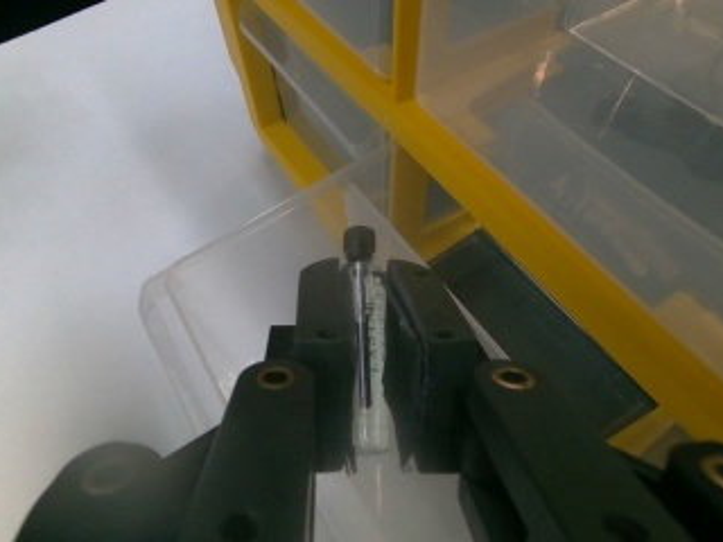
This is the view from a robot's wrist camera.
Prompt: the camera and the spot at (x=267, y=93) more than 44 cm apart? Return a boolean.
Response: false

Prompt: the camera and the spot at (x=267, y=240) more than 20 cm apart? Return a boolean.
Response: false

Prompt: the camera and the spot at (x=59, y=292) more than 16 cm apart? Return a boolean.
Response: true

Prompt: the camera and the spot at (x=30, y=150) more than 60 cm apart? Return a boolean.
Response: false

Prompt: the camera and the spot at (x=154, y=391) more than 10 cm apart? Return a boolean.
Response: true

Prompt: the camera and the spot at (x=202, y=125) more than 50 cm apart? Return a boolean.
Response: false

